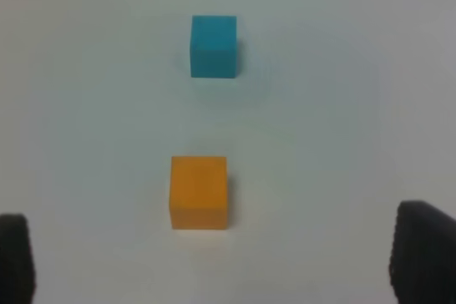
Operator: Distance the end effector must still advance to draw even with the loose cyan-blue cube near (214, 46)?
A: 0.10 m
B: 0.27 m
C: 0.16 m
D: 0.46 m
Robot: B
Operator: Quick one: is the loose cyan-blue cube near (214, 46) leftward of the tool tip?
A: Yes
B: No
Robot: B
